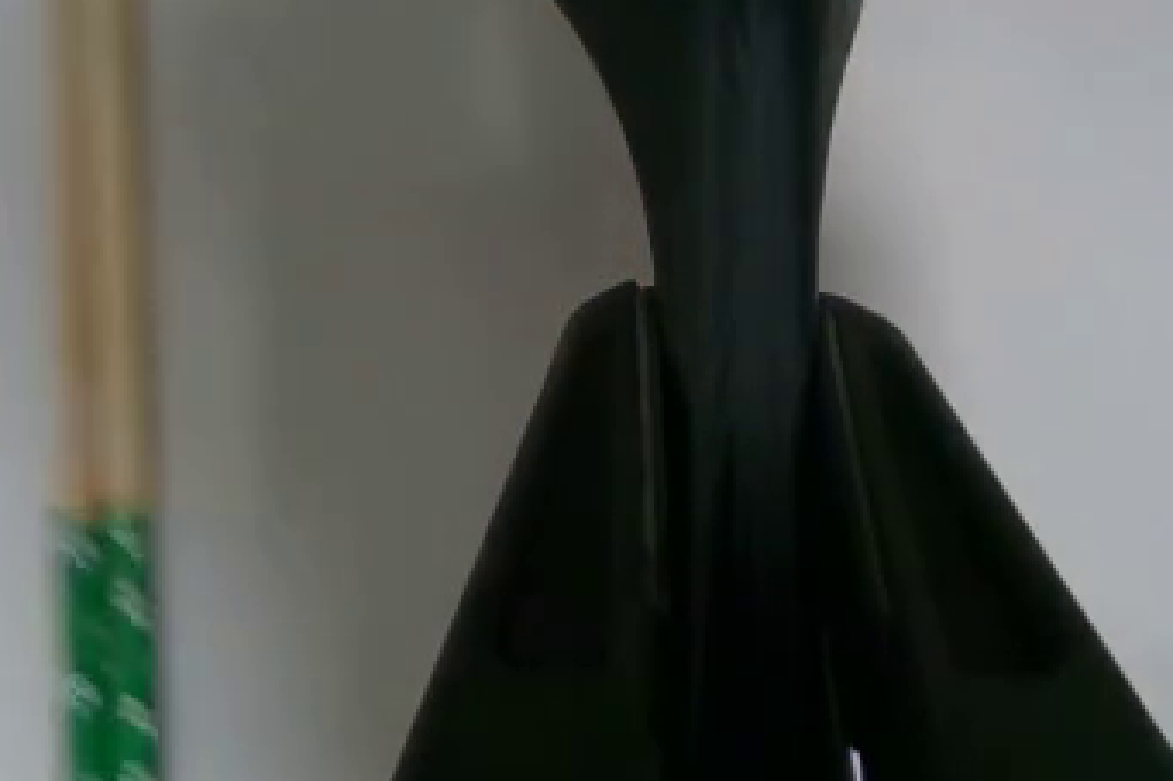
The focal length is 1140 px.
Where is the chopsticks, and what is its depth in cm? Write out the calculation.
Location: (91, 431)
Edges: (59, 343), (151, 341)
Span in pixels = √((151 − 59)² + (343 − 341)²) = 92 px
Real span ≈ 1.5 cm
Depth = focal length × real span ÷ span in pixels = 1140 × 1.5 ÷ 92 = 18.6 cm
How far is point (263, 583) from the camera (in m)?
0.197
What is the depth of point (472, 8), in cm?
20.4
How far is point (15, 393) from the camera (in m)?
0.198
